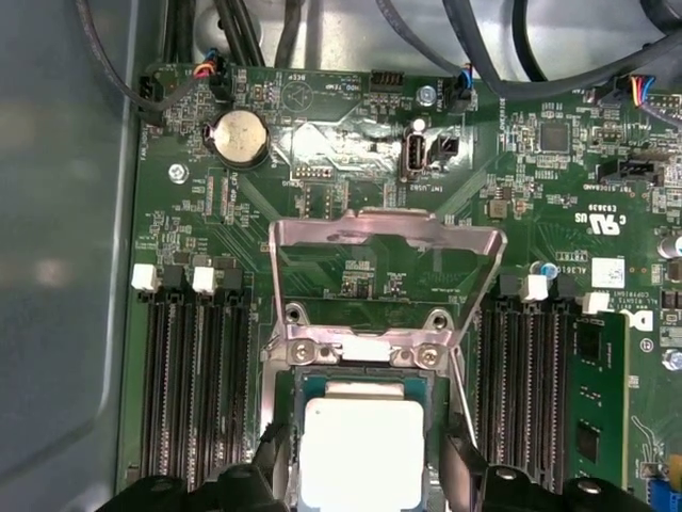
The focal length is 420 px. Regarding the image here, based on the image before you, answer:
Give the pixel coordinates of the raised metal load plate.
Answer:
(384, 228)

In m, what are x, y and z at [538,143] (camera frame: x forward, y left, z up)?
(0.166, -0.079, 0.047)

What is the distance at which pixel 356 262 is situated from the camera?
0.16 metres

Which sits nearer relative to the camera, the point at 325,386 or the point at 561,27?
the point at 325,386

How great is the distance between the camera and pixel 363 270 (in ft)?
0.53

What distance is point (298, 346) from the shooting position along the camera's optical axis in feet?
0.50

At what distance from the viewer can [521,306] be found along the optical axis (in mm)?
155

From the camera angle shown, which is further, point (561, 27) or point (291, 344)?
point (561, 27)

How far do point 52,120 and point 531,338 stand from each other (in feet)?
0.56

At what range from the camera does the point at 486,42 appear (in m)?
0.18

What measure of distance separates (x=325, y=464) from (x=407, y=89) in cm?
14.4

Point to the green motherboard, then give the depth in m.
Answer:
[321,181], 0.163 m

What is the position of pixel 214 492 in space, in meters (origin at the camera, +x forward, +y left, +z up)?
(0.098, 0.029, -0.054)

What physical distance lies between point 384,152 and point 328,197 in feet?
0.09

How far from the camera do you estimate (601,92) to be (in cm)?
16.4

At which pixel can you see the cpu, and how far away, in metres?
(362,442), 0.148 metres

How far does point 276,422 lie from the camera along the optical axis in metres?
0.15

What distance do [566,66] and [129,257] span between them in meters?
0.20

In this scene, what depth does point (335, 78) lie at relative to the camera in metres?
0.17

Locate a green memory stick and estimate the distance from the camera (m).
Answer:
(597, 405), 0.141 m
